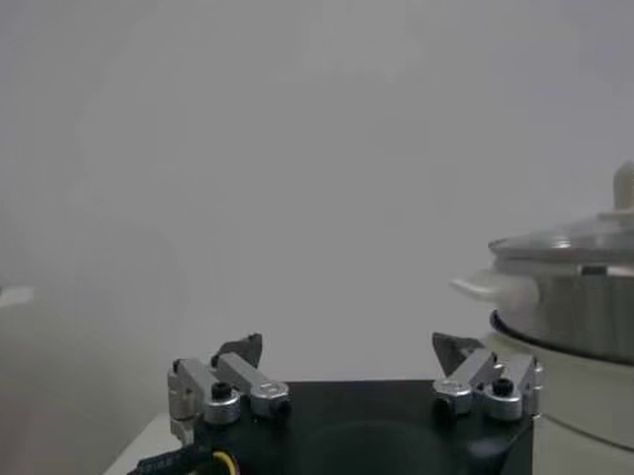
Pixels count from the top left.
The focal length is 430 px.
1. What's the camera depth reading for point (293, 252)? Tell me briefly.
Depth: 64.0cm.
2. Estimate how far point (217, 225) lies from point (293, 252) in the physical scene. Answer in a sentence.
I get 12.1cm.
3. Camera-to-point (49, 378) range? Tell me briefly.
64.2cm from the camera.
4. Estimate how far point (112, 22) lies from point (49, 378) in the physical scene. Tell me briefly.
Close to 53.9cm.
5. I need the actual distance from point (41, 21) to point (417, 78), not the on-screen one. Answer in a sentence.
I get 55.7cm.
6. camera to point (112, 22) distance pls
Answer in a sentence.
I'd estimate 62.8cm.
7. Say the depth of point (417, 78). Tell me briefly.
Depth: 63.3cm.
